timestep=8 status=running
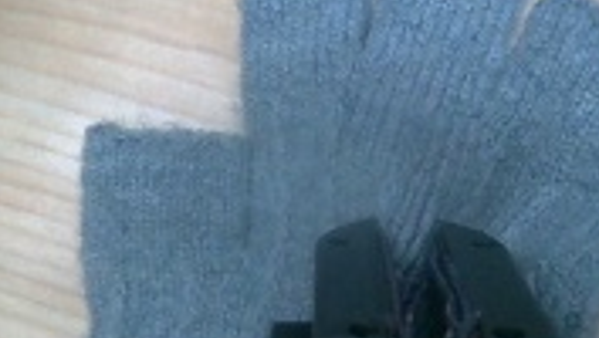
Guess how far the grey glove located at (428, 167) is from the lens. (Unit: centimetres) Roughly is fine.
13 cm
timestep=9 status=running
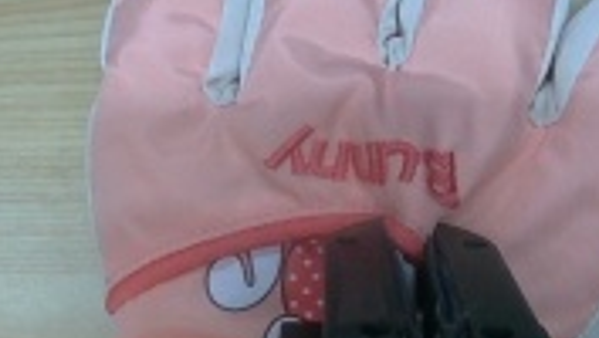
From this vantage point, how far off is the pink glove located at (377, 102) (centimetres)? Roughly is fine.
14 cm
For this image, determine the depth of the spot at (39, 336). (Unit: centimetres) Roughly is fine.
16 cm
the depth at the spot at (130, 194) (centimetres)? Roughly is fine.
14 cm
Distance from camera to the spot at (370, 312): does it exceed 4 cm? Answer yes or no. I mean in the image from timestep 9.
yes
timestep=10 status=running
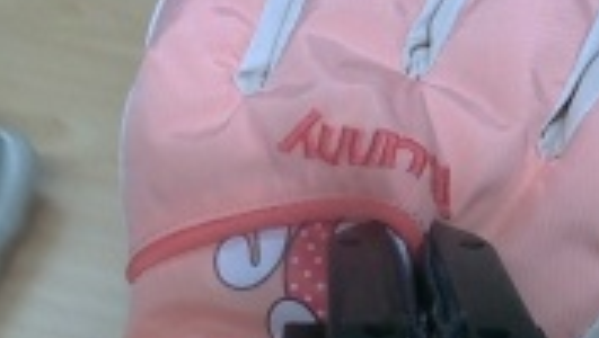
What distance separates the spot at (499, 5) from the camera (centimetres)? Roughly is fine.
15 cm
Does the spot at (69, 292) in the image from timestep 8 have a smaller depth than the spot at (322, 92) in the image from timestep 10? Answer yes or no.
no
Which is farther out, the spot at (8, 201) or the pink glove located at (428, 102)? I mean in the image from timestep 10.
the spot at (8, 201)
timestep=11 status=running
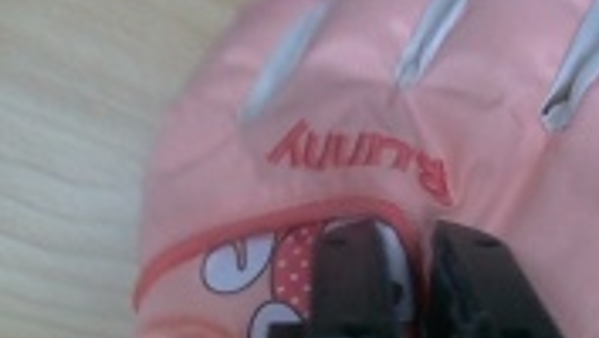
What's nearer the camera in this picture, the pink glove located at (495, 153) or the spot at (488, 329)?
the spot at (488, 329)
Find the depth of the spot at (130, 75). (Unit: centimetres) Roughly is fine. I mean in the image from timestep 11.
21 cm
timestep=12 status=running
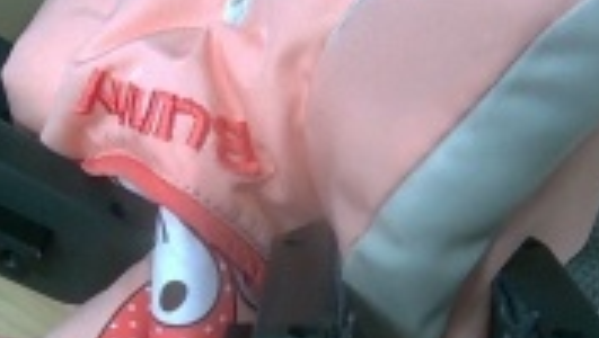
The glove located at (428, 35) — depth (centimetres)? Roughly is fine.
8 cm
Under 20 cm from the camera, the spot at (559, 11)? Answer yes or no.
yes
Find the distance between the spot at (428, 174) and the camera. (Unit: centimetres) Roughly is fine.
8 cm
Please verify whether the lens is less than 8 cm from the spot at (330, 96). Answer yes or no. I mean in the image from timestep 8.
no
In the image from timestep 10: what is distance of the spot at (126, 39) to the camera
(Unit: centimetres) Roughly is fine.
33 cm
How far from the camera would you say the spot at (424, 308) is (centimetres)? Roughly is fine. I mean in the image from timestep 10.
10 cm
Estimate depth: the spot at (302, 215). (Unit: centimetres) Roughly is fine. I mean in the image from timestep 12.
10 cm
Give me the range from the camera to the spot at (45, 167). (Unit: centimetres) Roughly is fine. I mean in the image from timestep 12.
11 cm
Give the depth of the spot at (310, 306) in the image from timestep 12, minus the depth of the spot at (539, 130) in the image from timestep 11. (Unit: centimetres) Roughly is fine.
-4 cm
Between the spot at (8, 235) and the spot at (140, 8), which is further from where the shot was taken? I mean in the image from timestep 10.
the spot at (140, 8)
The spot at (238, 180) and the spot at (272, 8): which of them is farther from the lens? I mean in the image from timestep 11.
the spot at (272, 8)
